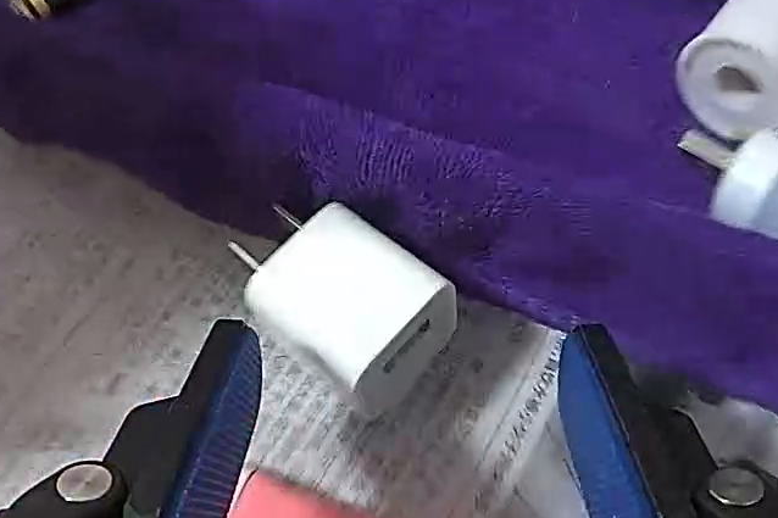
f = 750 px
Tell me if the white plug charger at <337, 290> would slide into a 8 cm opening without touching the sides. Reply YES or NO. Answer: YES.
